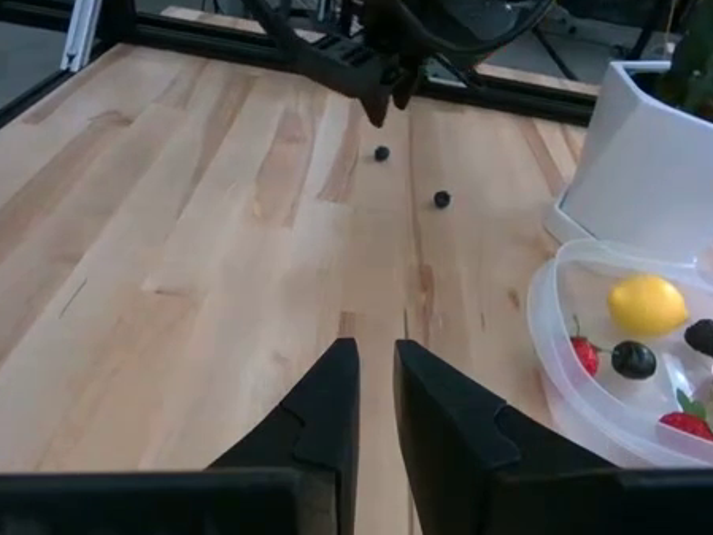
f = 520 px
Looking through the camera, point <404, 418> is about 0.097 m away.
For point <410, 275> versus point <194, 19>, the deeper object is point <194, 19>.
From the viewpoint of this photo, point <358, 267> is 0.385 m away.
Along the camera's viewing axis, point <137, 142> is 0.465 m out.
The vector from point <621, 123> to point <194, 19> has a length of 0.576 m.
